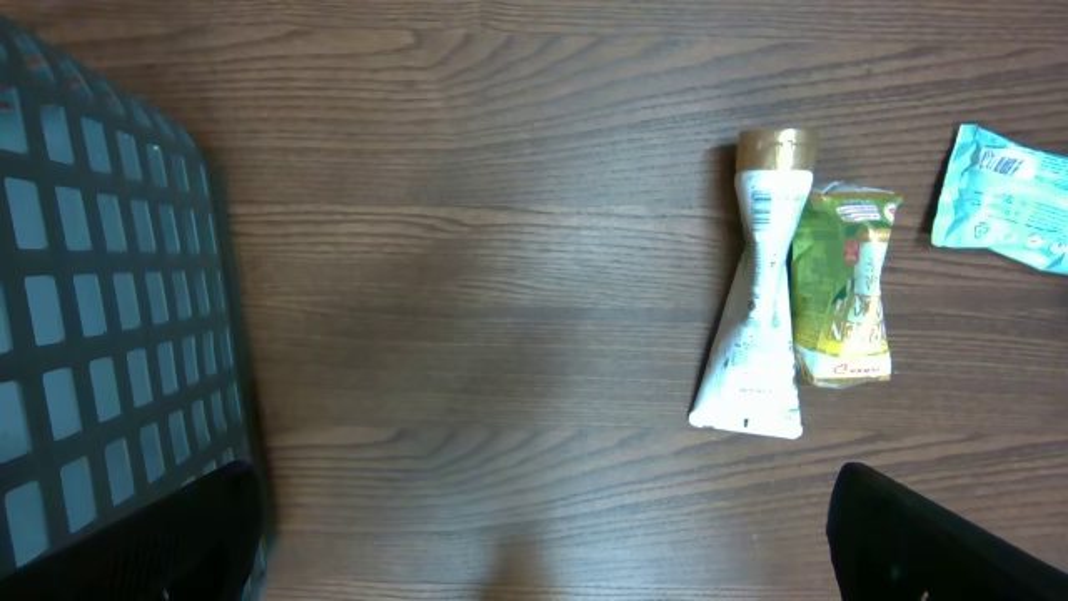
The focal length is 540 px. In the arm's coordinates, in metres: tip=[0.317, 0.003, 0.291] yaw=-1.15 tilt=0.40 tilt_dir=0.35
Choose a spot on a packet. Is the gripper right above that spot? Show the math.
Packet: pixel (846, 217)
Where the gripper would land: (523, 325)
Error right in the image ≈ 0.200 m
Error up in the image ≈ 0.074 m
Image right, in the arm's axes = (cos(yaw), sin(yaw)) = (cos(-1.15), sin(-1.15)) = (0.408, -0.913)
Image up, in the arm's axes = (-sin(yaw), cos(yaw)) = (0.913, 0.408)
Move = error right * image right + error up * image up = 0.200 * (0.408, -0.913) + 0.074 * (0.913, 0.408) = (0.149, -0.152) m
Goal = tip + move = (0.317, 0.003) + (0.149, -0.152) = (0.466, -0.149) m
Length of the move = sqrt(0.149^2 + (-0.152)^2) = 0.213 m
Lined up (within 0.02 m)? 0.213 >= 0.02, so no
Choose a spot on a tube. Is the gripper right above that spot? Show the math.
Tube: pixel (746, 393)
Where the gripper would land: (523, 325)
Error right in the image ≈ 0.155 m
Error up in the image ≈ -0.044 m
Image right, in the arm's axes = (cos(yaw), sin(yaw)) = (cos(-1.15), sin(-1.15)) = (0.408, -0.913)
Image up, in the arm's axes = (-sin(yaw), cos(yaw)) = (0.913, 0.408)
Move = error right * image right + error up * image up = 0.155 * (0.408, -0.913) + (-0.044) * (0.913, 0.408) = (0.023, -0.159) m
Goal = tip + move = (0.317, 0.003) + (0.023, -0.159) = (0.340, -0.156) m
Length of the move = sqrt(0.023^2 + (-0.159)^2) = 0.161 m
Lined up (within 0.02 m)? 0.161 >= 0.02, so no
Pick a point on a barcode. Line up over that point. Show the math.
Barcode: pixel (761, 197)
Where the gripper would land: (523, 325)
Error right in the image ≈ 0.148 m
Error up in the image ≈ 0.086 m
Image right, in the arm's axes = (cos(yaw), sin(yaw)) = (cos(-1.15), sin(-1.15)) = (0.408, -0.913)
Image up, in the arm's axes = (-sin(yaw), cos(yaw)) = (0.913, 0.408)
Move = error right * image right + error up * image up = 0.148 * (0.408, -0.913) + 0.086 * (0.913, 0.408) = (0.139, -0.100) m
Goal = tip + move = (0.317, 0.003) + (0.139, -0.100) = (0.456, -0.097) m
Length of the move = sqrt(0.139^2 + (-0.100)^2) = 0.171 m
Lined up before moving (within 0.02 m)? 0.171 >= 0.02, so no
